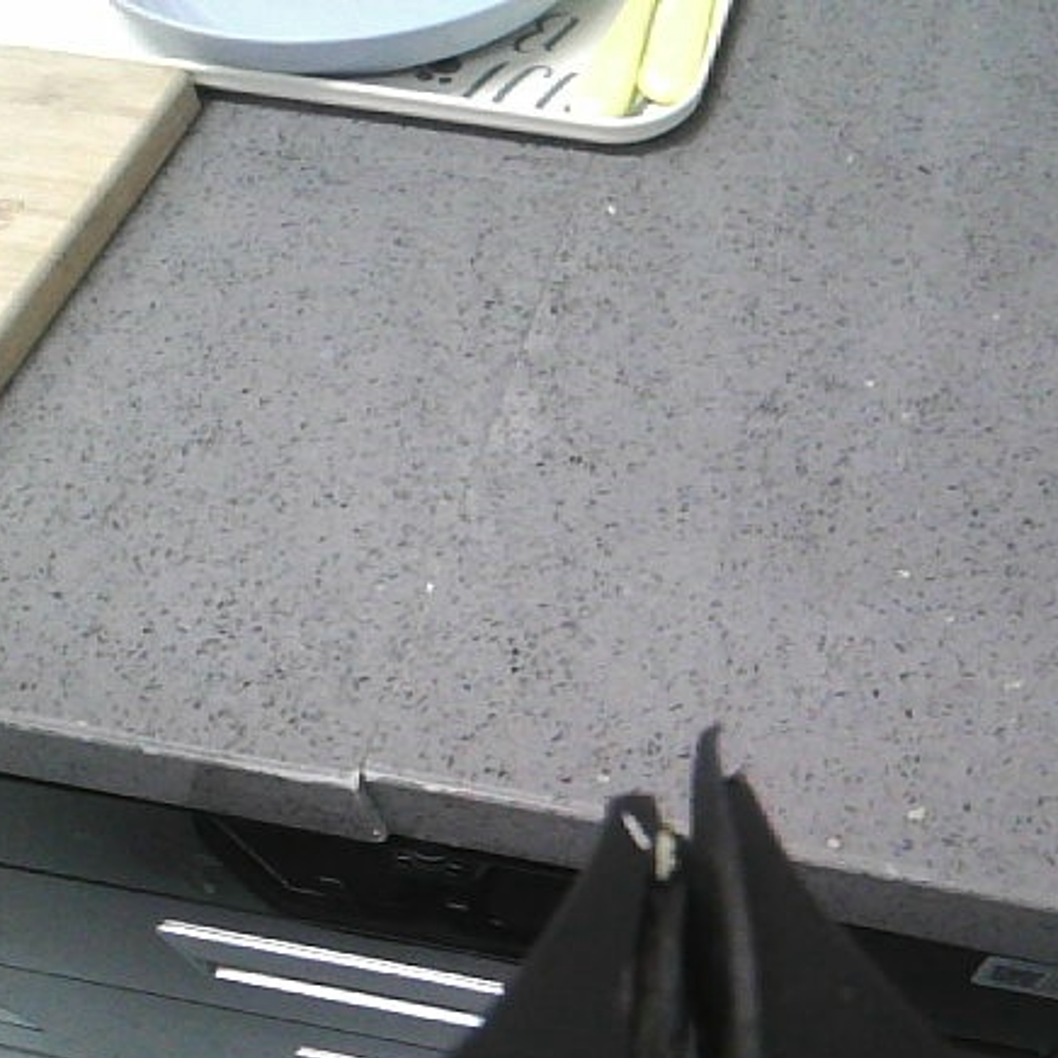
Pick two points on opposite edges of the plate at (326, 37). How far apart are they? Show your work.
Physical size ~ 13.2 cm
Edges: (149, 37), (498, 37)
Apparent size = 498 - 149 = 349 px
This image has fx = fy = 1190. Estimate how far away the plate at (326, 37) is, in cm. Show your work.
Distance from the camera = focal length * physical size / apparent size = 1190 * 13.2 / 349 = 45.0 cm
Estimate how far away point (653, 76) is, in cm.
45.7
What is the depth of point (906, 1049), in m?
0.071
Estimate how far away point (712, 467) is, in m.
0.358
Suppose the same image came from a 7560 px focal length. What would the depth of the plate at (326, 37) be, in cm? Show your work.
Distance from the camera = focal length * physical size / apparent size = 7560 * 13.2 / 349 = 285.9 cm
